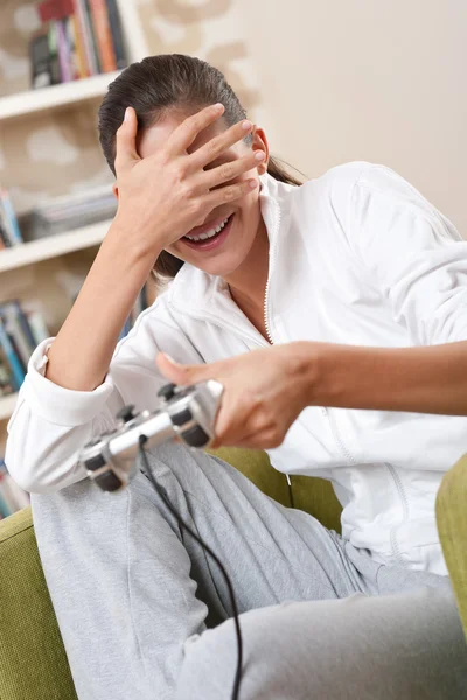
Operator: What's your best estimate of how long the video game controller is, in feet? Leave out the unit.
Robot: 0.5
